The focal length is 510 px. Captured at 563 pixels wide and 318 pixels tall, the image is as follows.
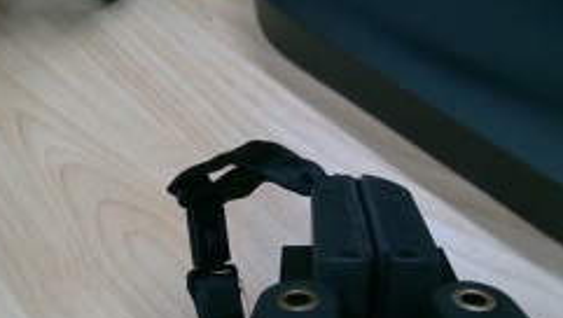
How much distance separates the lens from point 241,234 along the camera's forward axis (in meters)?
0.198

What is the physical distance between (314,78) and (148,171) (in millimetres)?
88

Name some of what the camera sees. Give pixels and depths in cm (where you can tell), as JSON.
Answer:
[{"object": "tray", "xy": [547, 202], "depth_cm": 17.0}, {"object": "strap", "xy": [255, 162]}]

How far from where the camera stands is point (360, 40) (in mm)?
257

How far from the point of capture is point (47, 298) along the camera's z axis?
19.2 centimetres

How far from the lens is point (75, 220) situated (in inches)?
8.36

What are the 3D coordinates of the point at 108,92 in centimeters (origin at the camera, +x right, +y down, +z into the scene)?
(-8.4, -3.2, 25.9)

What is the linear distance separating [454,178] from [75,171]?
0.162 metres

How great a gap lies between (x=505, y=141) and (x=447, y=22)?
80 millimetres

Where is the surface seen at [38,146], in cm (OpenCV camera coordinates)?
(-11.1, -0.5, 24.1)

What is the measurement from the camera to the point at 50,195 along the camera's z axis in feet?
0.730

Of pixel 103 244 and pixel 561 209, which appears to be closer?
pixel 561 209

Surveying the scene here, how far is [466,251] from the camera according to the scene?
18.2 centimetres

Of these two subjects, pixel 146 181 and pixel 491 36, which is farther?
pixel 491 36

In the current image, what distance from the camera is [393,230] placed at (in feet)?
0.284

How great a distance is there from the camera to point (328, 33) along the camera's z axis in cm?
26.4

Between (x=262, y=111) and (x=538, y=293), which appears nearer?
(x=538, y=293)

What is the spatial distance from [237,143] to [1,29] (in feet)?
0.555
